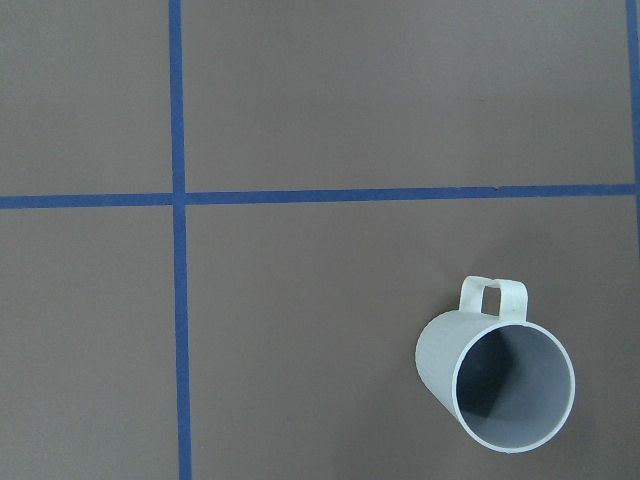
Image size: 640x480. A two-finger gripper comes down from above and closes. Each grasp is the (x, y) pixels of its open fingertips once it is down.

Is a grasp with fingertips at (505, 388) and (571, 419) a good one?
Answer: Yes

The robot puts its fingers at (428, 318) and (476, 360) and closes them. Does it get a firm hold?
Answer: Yes

